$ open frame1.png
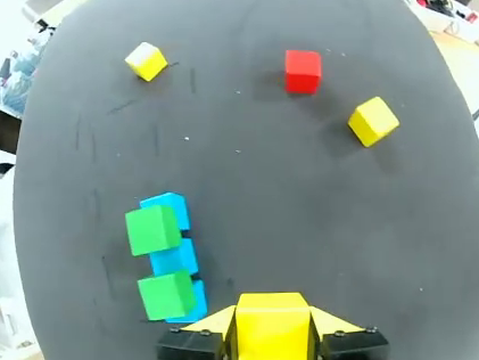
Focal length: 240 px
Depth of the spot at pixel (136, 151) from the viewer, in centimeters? 23.5 cm
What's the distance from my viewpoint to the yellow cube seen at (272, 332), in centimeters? 8.3 cm
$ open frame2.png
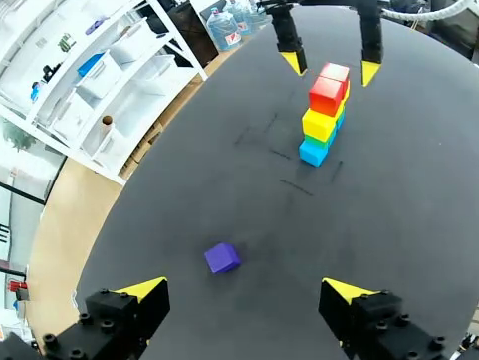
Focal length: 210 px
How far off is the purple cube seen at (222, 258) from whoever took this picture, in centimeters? 24.6 cm
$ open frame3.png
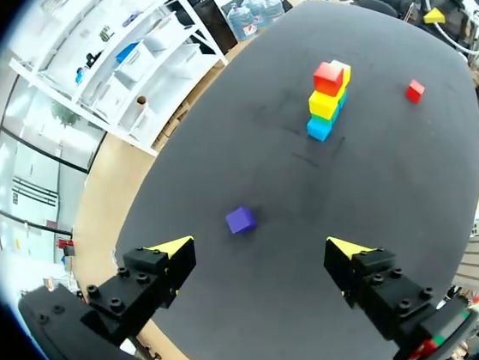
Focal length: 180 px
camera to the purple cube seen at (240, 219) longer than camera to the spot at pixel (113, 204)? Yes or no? no
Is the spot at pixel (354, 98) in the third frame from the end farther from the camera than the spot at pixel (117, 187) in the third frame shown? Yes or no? no
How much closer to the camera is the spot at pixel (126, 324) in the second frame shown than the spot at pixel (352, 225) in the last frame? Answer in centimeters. 16.1 cm
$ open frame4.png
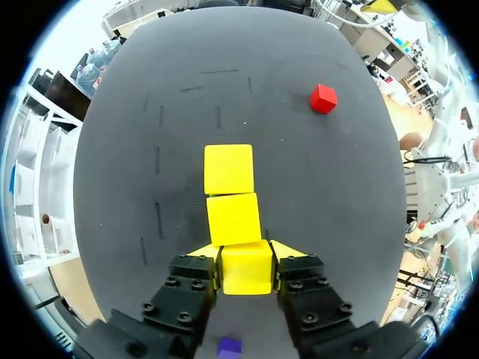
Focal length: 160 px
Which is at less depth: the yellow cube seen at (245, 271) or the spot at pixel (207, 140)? the yellow cube seen at (245, 271)
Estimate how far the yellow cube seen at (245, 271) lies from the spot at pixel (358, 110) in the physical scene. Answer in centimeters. 31.5 cm
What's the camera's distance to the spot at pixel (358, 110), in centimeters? 21.8 cm
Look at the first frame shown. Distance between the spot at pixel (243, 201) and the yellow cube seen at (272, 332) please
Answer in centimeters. 13.3 cm
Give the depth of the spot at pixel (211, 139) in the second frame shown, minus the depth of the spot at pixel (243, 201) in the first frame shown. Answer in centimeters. 16.2 cm
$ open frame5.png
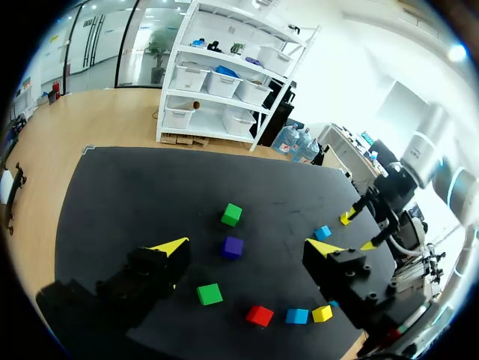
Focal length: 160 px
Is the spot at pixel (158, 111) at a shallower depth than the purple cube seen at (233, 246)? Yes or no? no
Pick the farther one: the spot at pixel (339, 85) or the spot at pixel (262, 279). the spot at pixel (339, 85)
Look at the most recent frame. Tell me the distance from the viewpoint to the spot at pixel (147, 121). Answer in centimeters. 155.6 cm
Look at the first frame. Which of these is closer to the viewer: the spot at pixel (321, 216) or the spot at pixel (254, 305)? the spot at pixel (254, 305)
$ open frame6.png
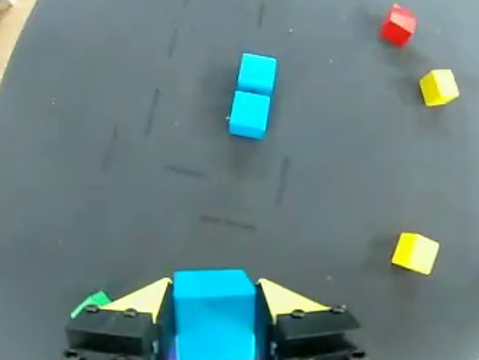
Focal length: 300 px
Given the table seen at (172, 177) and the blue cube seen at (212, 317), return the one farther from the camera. the table
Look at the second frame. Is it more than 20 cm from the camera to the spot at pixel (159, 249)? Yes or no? yes
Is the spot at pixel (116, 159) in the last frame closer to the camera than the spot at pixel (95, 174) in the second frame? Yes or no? yes
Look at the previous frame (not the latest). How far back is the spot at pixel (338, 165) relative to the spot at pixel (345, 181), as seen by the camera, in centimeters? 57.9 cm
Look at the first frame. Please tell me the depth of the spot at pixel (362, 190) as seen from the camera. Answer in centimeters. 19.6 cm
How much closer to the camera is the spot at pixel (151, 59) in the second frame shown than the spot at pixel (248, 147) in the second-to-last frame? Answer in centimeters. 56.8 cm
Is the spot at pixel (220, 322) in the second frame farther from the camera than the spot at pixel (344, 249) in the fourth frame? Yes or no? yes
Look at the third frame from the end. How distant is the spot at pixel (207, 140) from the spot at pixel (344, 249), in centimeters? 24.7 cm
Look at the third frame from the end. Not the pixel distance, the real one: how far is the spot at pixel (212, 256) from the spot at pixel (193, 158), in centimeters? 13.5 cm
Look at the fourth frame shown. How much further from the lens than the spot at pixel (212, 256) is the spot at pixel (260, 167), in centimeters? 10.9 cm
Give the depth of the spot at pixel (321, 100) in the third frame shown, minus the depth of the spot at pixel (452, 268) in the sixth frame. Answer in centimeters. -7.3 cm
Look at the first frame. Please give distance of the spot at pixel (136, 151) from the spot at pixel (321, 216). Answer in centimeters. 19.3 cm
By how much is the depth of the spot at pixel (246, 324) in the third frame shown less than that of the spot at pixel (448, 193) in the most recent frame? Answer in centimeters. 3.8 cm
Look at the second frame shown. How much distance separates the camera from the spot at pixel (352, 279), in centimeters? 20.9 cm
